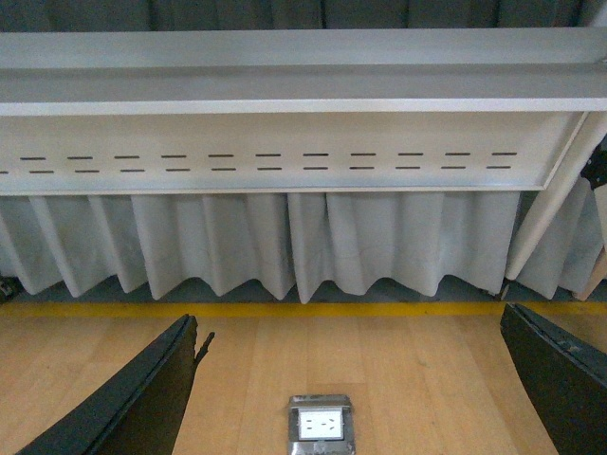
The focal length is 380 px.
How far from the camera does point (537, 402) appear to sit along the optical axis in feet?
0.28

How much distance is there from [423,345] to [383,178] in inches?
14.84

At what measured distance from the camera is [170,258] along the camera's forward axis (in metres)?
0.89

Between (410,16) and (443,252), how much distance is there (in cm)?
51.8

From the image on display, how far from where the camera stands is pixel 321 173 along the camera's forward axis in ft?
2.48

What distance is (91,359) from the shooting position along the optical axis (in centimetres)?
82.0

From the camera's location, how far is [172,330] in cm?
8.9

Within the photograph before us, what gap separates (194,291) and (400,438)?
60.2 cm

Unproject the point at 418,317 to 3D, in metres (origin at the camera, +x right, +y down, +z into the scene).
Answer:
(0.274, 0.203, 0.900)

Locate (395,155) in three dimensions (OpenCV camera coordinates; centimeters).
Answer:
(18.3, -15.2, 75.3)

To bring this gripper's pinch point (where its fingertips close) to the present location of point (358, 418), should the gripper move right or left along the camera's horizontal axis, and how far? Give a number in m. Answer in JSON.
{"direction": "right", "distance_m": 0.092}

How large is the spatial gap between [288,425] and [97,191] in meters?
0.59

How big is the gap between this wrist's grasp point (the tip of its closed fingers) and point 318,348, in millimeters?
765

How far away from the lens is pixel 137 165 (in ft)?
2.43

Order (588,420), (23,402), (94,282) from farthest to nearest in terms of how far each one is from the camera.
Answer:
(94,282)
(23,402)
(588,420)

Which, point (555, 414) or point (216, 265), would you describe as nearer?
point (555, 414)

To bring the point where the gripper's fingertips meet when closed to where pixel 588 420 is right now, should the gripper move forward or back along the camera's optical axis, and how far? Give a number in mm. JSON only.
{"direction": "back", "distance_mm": 27}

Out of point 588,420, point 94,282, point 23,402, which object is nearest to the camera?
point 588,420

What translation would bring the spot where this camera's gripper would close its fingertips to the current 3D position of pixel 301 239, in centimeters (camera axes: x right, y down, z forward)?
(-1.4, -0.7, 72.2)

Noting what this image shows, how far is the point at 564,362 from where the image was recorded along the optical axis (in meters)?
0.08

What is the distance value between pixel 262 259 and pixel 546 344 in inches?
31.95

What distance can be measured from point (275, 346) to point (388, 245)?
0.35 metres

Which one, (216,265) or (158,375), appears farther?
(216,265)

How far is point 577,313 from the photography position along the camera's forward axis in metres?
0.88

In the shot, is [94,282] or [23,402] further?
[94,282]

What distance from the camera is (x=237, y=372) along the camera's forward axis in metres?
0.78

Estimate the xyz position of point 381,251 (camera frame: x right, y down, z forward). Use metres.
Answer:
(0.188, 0.047, 0.915)
